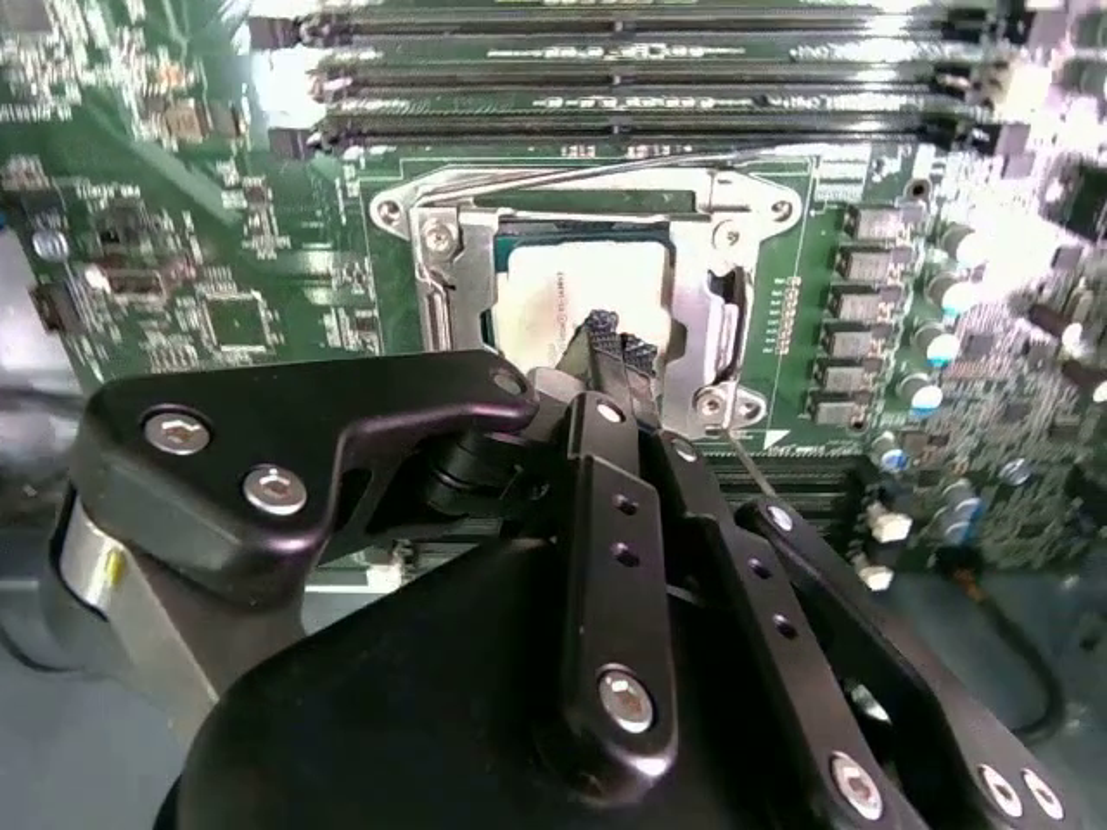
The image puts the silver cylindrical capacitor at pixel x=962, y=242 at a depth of sixteen centimetres.
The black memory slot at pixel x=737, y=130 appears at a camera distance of fifteen centimetres.
